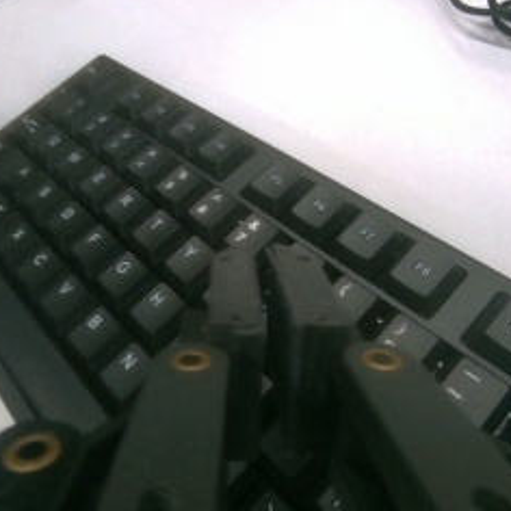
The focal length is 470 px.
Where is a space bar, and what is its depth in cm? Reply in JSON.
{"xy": [48, 382], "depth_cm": 14.4}
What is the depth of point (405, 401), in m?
0.060
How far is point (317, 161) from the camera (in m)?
0.196
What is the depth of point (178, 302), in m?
0.147
